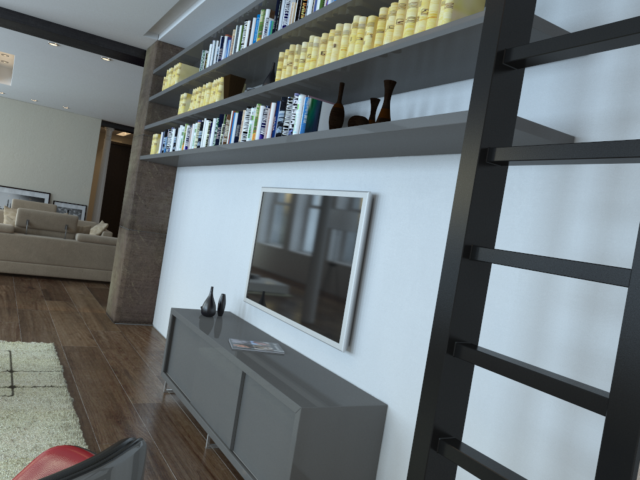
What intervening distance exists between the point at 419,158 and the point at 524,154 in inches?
45.1

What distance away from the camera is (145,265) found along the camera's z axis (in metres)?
5.93

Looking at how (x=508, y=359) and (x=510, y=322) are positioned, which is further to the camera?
(x=510, y=322)

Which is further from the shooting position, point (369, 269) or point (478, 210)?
point (369, 269)

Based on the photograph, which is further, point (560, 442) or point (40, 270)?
point (40, 270)

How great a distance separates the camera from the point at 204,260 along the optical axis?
4.87m

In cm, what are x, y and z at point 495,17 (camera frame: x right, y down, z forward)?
(48, -60, 150)

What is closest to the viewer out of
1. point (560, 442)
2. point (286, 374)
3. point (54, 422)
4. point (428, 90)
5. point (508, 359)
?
point (508, 359)

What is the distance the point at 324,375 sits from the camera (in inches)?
111

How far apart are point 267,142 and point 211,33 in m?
1.63

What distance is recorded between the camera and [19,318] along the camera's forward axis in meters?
5.40

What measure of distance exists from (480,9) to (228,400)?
2.21 metres

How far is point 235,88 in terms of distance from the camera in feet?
13.0

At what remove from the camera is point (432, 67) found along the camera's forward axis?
224 cm

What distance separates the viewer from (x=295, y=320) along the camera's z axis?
3.20m

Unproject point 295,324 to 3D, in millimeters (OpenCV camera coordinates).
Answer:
(-142, 484, 3194)

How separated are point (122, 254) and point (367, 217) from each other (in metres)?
3.93

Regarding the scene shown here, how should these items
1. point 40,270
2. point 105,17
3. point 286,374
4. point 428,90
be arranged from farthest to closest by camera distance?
point 40,270, point 105,17, point 286,374, point 428,90

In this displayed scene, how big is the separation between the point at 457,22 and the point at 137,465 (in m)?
1.60

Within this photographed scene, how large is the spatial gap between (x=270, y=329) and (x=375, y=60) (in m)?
1.94

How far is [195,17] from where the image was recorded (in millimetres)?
4898

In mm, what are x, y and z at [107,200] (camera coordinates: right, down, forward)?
(-6053, -1132, 15812)

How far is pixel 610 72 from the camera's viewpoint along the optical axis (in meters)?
1.78
